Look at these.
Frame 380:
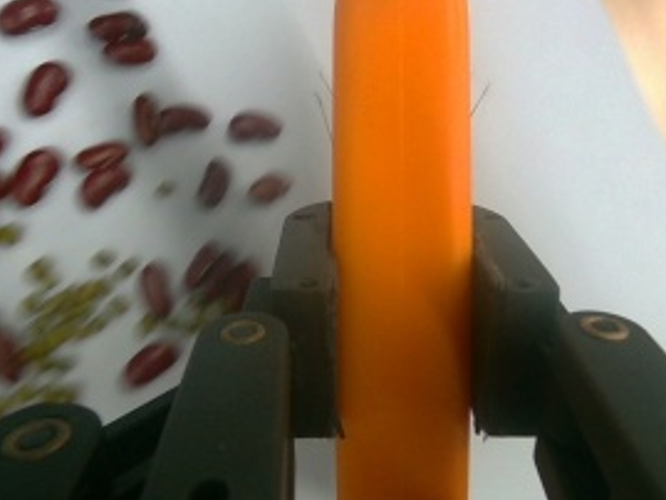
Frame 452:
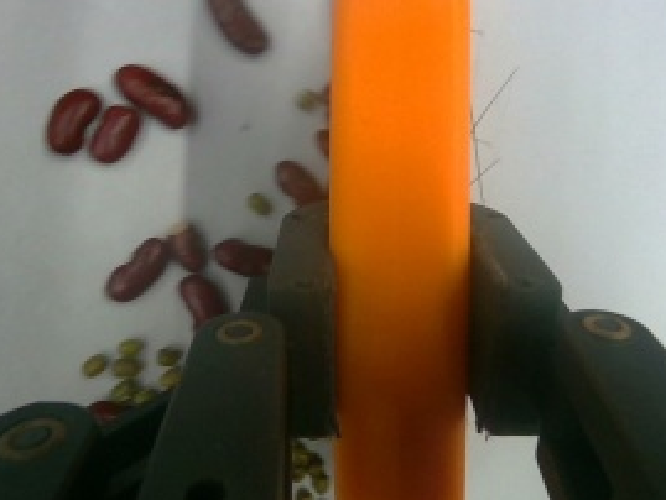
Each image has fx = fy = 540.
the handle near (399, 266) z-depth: 72 millimetres
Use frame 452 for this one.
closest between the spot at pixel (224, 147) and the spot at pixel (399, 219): The spot at pixel (399, 219)
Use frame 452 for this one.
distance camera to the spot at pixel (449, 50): 73 millimetres
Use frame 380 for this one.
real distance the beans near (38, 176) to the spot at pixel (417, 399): 117 millimetres
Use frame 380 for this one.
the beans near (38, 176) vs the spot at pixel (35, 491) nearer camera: The spot at pixel (35, 491)
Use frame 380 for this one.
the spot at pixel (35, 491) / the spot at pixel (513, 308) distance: 60 millimetres
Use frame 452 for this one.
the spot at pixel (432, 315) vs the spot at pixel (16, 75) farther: The spot at pixel (16, 75)
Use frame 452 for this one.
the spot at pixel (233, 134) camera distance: 128 millimetres
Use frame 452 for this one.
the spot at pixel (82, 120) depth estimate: 114 millimetres
